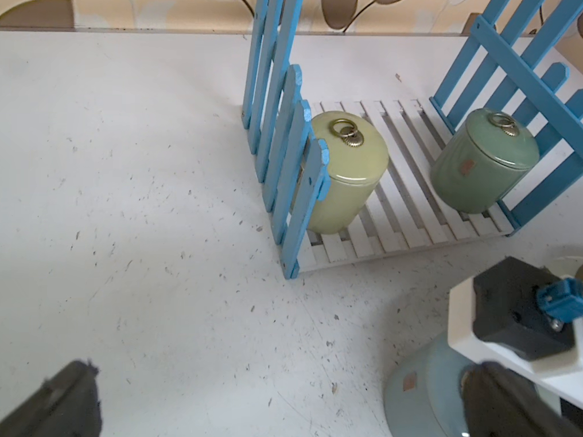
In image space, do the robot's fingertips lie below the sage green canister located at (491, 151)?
Yes.
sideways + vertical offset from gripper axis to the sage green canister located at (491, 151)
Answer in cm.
The sideways and vertical offset from the gripper's axis to the sage green canister located at (491, 151) is 20.6 centimetres right and 7.6 centimetres down.
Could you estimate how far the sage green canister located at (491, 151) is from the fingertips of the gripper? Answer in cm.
The sage green canister located at (491, 151) is 36.0 centimetres away.
